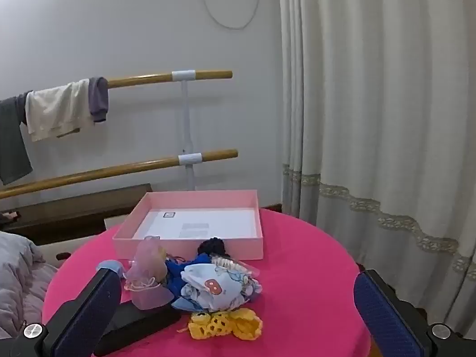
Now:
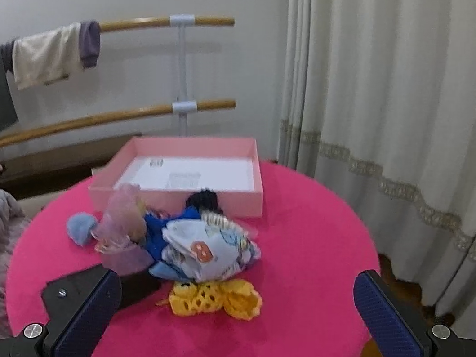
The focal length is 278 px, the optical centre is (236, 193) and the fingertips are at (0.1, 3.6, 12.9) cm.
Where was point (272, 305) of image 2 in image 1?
[272, 328]
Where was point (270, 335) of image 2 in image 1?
[272, 351]
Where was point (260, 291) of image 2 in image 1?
[261, 317]
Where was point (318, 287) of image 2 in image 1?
[312, 312]
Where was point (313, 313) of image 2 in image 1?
[307, 333]
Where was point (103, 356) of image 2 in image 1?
out of view
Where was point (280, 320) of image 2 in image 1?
[280, 339]
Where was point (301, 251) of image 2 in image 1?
[297, 285]
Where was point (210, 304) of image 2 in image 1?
[221, 329]
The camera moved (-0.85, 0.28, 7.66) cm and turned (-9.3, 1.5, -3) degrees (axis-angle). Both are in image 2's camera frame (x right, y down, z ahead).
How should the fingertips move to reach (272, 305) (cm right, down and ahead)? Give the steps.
Same point in image 1: (272, 328)
Lens distortion: too large to triangulate
Depth ~ 29.1 cm
Right of the camera ~ 4.0 cm
Down from the camera ~ 12.5 cm
From the fingertips = (right, down, depth) - fingertips = (4.0, 12.5, 29.1) - (0.1, 3.6, 12.9) = (3.9, 8.9, 16.2) cm
Would closing now pinch that exact spot? no
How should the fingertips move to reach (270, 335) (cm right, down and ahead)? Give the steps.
Same point in image 1: (272, 351)
Lens distortion: too large to triangulate
Depth ~ 25.6 cm
Right of the camera ~ 3.5 cm
Down from the camera ~ 14.5 cm
From the fingertips = (right, down, depth) - fingertips = (3.5, 14.5, 25.6) - (0.1, 3.6, 12.9) = (3.4, 10.9, 12.7) cm
Would closing now pinch that exact spot? no
